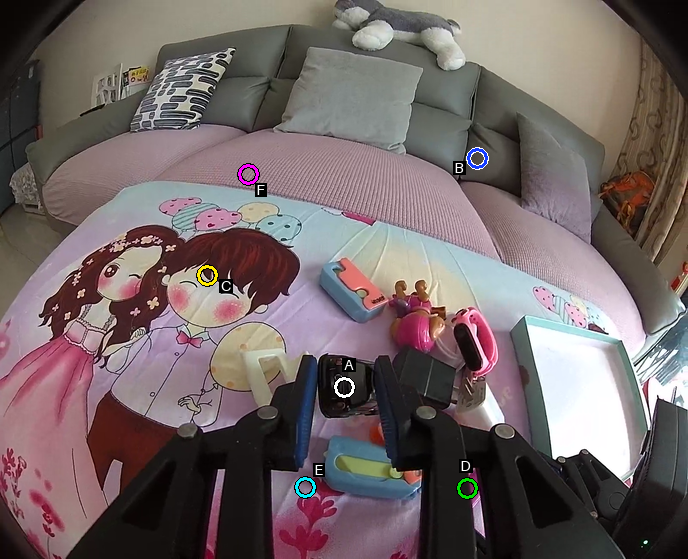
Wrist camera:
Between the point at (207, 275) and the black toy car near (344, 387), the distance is 20 cm.
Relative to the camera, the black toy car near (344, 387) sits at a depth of 12 cm.
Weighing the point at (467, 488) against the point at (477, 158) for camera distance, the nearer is the point at (467, 488).
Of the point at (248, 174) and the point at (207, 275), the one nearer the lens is the point at (207, 275).
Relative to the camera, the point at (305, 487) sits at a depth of 14 cm.
